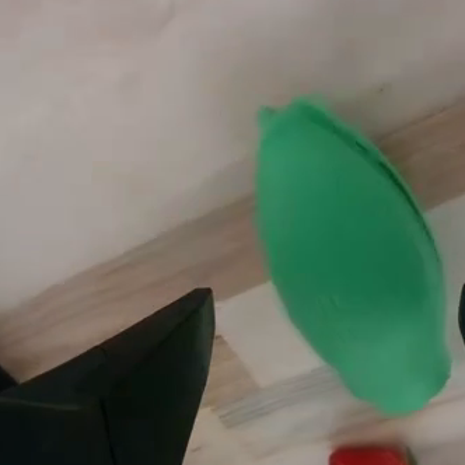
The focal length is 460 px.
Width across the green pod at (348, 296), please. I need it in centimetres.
Approx. 4.4 centimetres

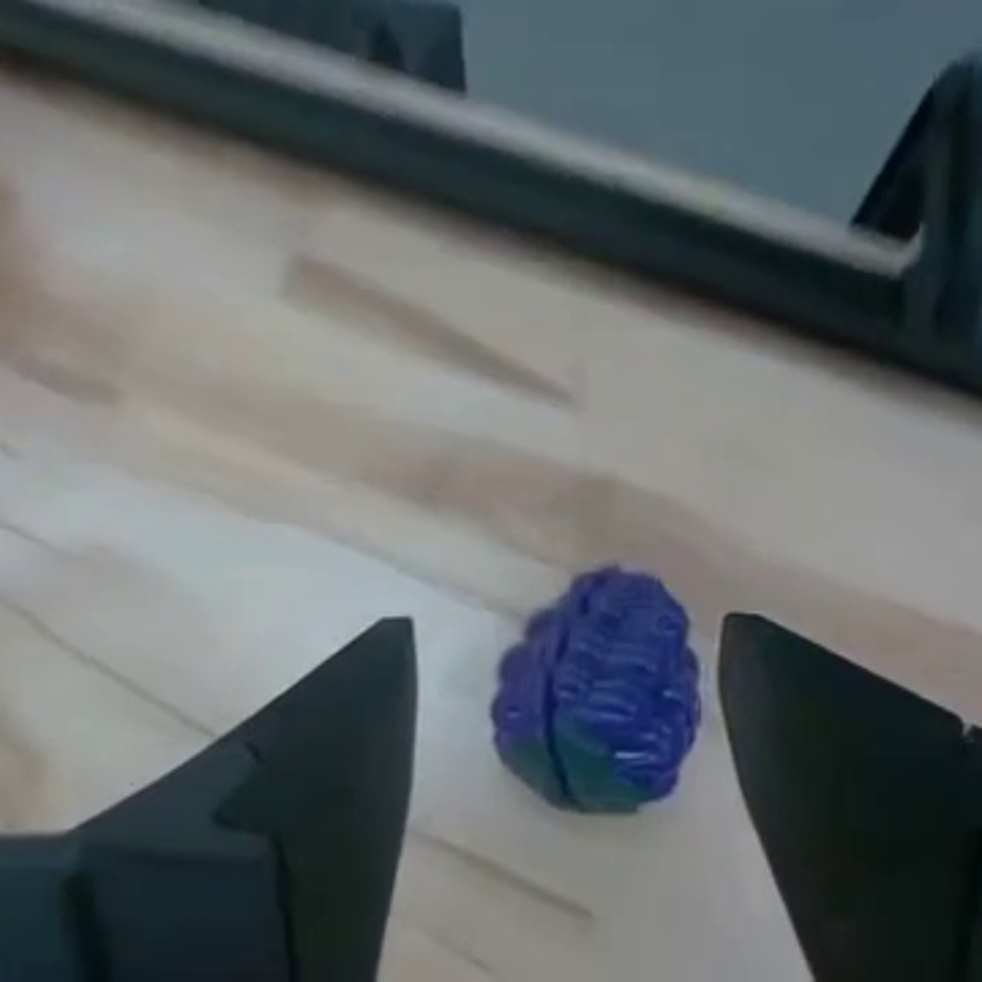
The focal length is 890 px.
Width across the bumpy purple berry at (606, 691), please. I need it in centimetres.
Approx. 4.6 centimetres

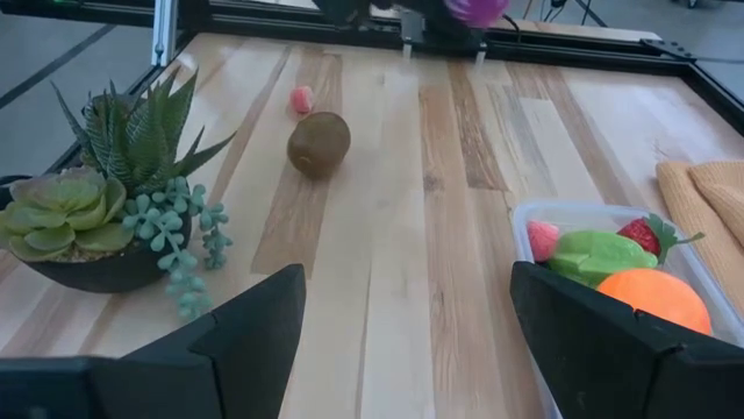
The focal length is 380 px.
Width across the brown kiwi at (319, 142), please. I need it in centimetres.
Approx. 5.1 centimetres

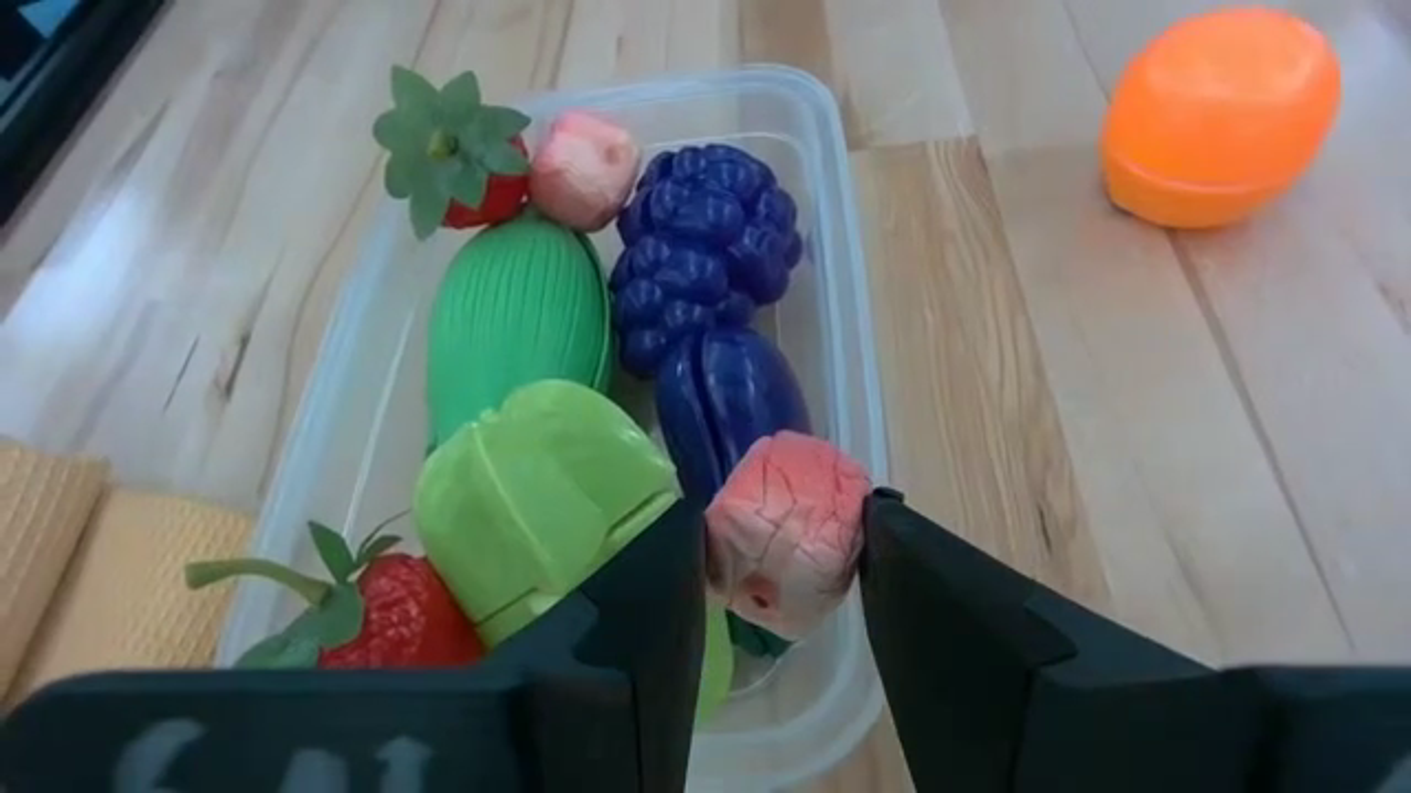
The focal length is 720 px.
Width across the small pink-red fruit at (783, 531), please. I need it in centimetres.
Approx. 2.2 centimetres

